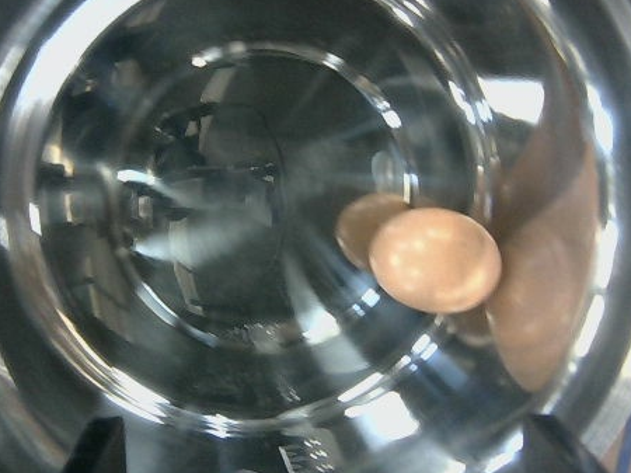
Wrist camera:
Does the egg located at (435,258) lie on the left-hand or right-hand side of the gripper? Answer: right
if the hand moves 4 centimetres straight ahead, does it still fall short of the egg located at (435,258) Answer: yes
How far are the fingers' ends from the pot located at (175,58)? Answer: 15.9 centimetres from the fingertips.
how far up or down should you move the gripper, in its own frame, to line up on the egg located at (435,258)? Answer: Looks like 2.5 centimetres up.
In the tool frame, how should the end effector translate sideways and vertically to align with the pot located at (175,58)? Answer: Move the gripper 5.0 centimetres left and 10.2 centimetres up.
